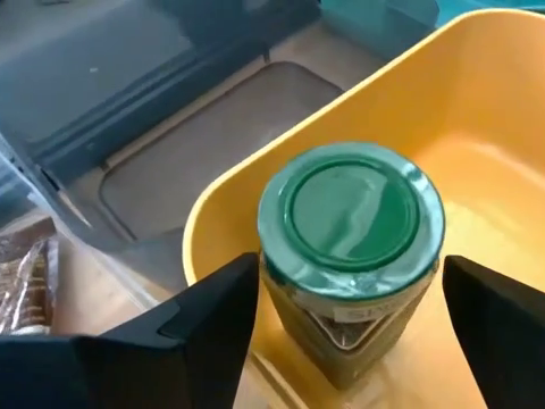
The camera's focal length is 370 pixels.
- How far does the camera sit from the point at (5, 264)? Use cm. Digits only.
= 20.8
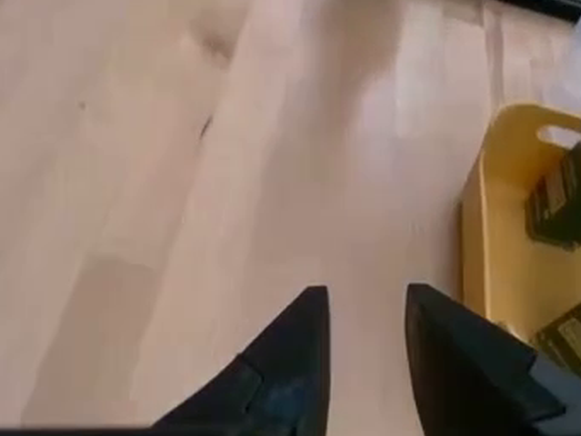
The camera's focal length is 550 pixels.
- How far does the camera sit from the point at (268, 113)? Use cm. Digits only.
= 45.5
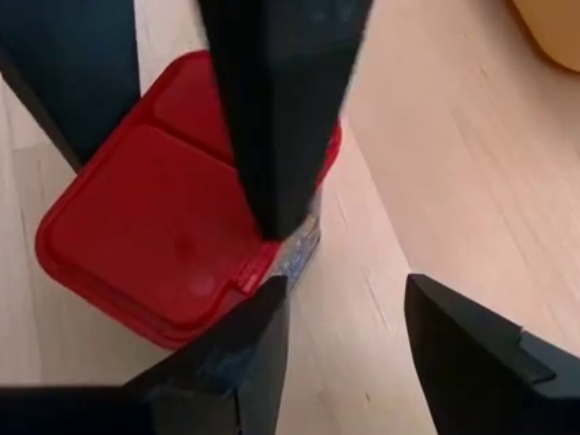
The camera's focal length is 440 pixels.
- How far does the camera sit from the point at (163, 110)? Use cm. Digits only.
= 10.6
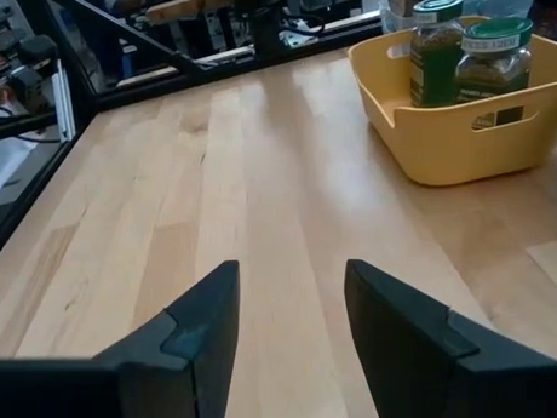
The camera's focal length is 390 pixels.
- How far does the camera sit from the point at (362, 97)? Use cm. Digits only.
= 43.9
